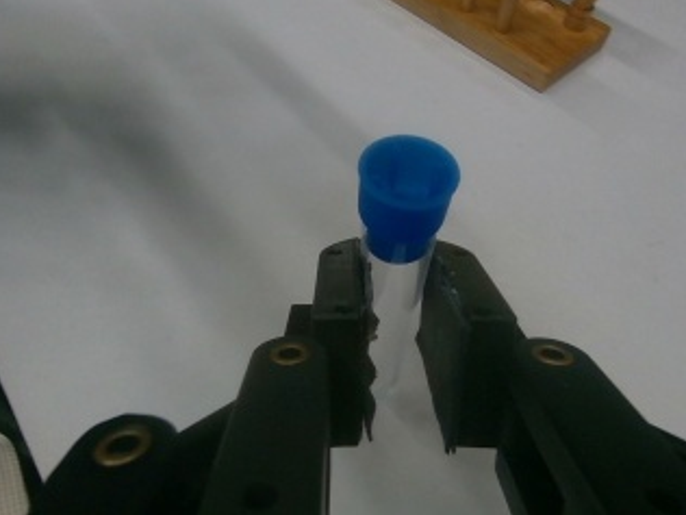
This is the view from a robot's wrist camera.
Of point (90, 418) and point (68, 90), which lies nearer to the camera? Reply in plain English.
From the camera's viewpoint, the closer of point (90, 418) and point (68, 90) is point (90, 418).
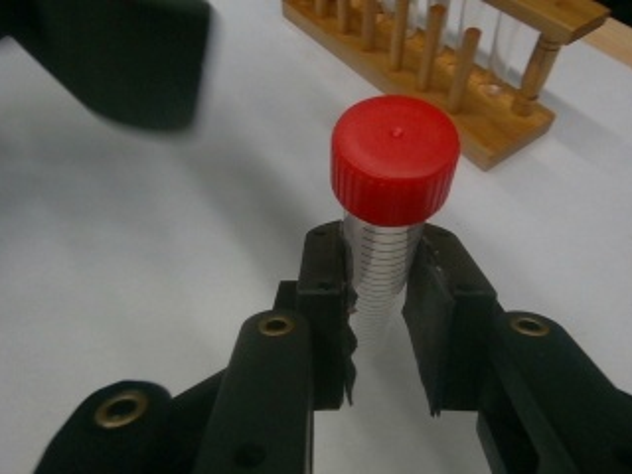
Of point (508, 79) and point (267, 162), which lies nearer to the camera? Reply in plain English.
From the camera's viewpoint, the closer of point (508, 79) and point (267, 162) is point (267, 162).
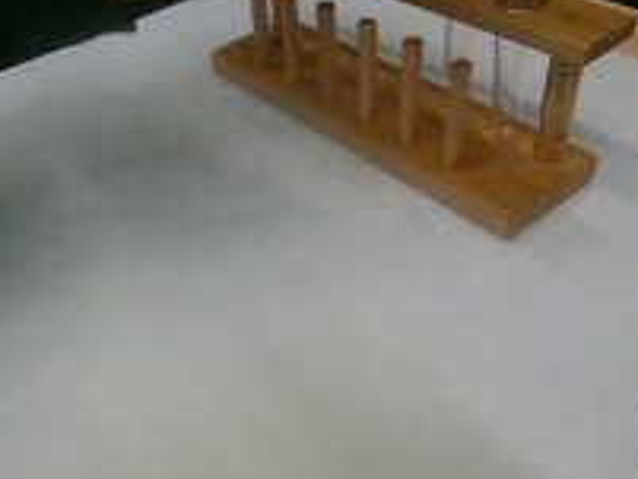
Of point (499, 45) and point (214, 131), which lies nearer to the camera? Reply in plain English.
From the camera's viewpoint, the closer of point (499, 45) and point (214, 131) is point (499, 45).
